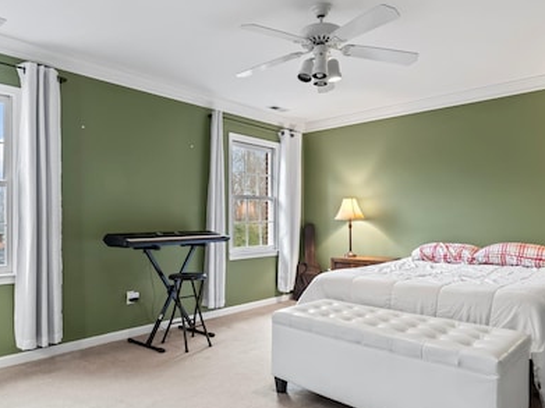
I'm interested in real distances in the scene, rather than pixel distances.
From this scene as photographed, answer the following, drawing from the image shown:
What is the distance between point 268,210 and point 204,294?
1.65m

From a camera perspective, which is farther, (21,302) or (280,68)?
(280,68)

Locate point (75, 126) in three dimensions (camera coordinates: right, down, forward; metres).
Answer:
(-1.75, -0.69, 3.79)

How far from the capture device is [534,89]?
4370 millimetres

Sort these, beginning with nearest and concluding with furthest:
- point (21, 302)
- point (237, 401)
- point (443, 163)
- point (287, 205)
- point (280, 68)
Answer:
point (237, 401)
point (21, 302)
point (280, 68)
point (443, 163)
point (287, 205)

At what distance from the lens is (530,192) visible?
172 inches

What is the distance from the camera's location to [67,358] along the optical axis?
3482 millimetres

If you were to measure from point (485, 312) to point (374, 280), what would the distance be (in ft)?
2.48

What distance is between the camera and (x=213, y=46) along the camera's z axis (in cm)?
355

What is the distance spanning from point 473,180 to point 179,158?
3.23 m

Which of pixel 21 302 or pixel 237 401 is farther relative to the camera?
pixel 21 302

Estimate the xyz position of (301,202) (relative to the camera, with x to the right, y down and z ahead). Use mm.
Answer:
(429, -11, 6308)

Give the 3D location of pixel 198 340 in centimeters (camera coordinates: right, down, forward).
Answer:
(-71, 132, 403)

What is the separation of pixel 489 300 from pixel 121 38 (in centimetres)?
323

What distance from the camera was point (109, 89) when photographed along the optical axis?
13.3ft

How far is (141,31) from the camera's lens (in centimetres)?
326

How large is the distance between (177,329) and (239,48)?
9.31 ft

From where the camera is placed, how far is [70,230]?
146 inches

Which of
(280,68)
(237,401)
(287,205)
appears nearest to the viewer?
(237,401)

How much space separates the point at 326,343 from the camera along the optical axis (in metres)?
2.54

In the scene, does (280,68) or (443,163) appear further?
(443,163)

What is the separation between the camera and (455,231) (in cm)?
485

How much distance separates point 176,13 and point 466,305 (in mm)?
2719
